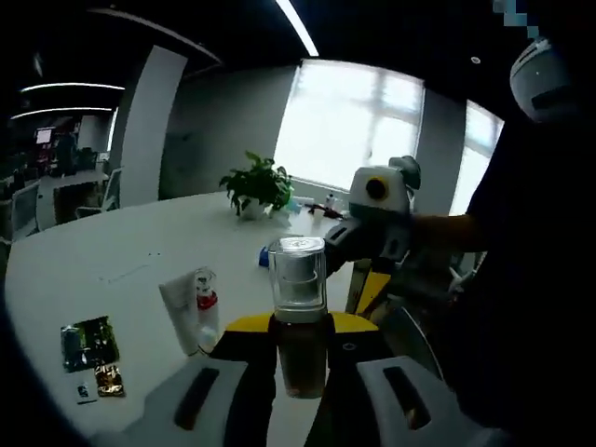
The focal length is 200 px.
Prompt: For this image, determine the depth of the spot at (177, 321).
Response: That's 209 mm.

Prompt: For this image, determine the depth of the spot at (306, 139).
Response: That's 2396 mm.

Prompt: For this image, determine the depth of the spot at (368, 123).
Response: That's 2133 mm.

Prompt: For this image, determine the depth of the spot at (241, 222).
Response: That's 1003 mm.

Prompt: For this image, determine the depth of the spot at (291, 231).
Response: That's 1031 mm.

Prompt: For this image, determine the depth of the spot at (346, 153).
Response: That's 2298 mm.

